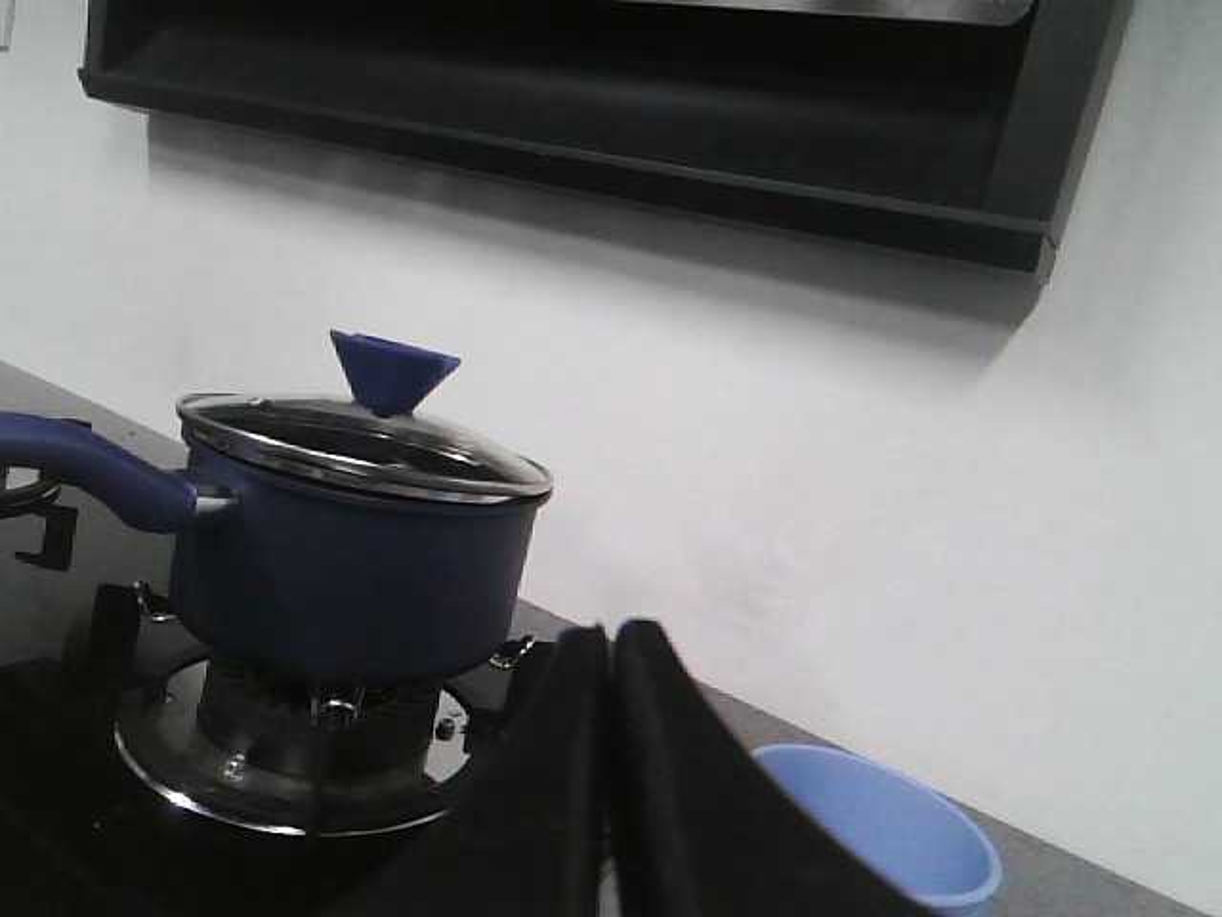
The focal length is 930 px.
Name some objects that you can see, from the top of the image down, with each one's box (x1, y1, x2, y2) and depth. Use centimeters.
- black shelf: [80, 0, 1128, 273], 53.3 cm
- dark blue pot: [0, 413, 548, 684], 37.3 cm
- blue bowl: [752, 743, 1002, 917], 32.5 cm

